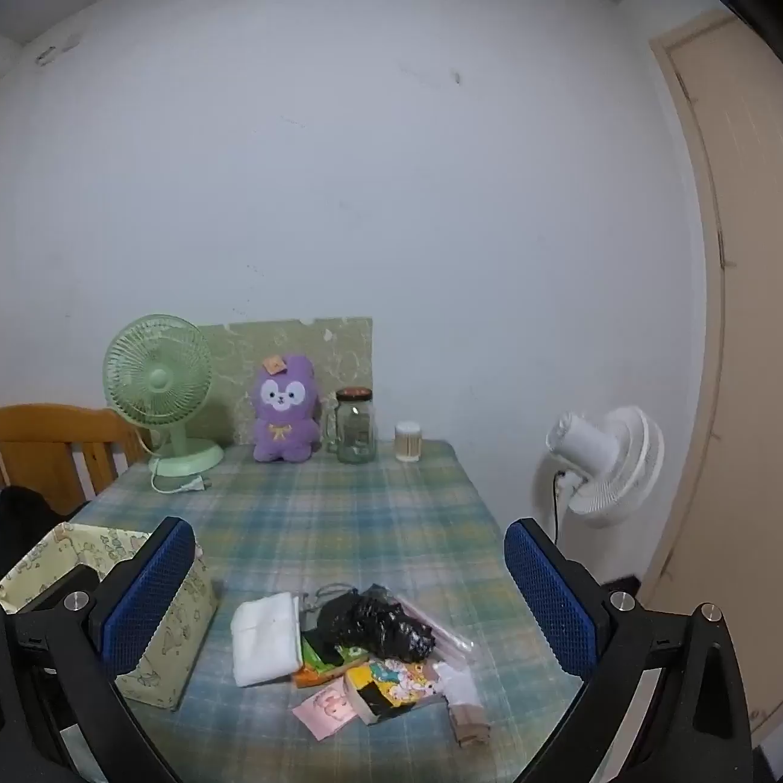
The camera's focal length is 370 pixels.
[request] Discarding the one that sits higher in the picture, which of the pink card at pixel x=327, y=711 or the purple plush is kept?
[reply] the pink card
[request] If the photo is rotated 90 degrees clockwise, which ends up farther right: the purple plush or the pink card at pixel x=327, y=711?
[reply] the purple plush
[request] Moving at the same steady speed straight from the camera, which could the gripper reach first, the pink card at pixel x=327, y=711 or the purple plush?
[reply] the pink card
